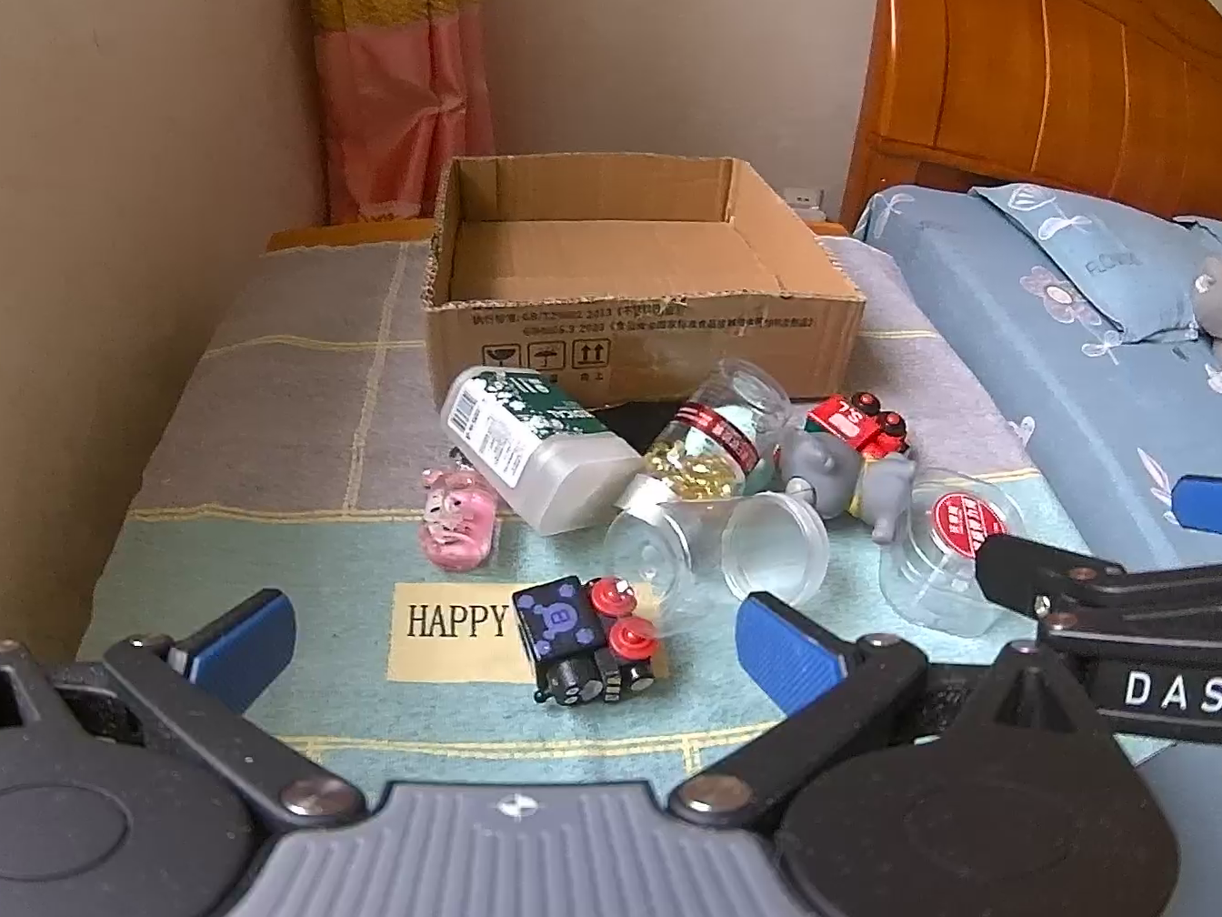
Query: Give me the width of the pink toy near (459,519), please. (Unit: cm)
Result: It measures about 3.6 cm.
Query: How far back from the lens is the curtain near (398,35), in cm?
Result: About 74.5 cm from the camera.
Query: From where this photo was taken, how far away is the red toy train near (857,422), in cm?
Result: Roughly 34.8 cm.
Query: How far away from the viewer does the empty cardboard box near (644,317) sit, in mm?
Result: Maybe 351 mm.
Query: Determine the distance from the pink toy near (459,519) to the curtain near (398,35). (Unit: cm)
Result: It comes to 71.0 cm.
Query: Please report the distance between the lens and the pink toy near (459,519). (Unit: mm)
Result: That's 309 mm.
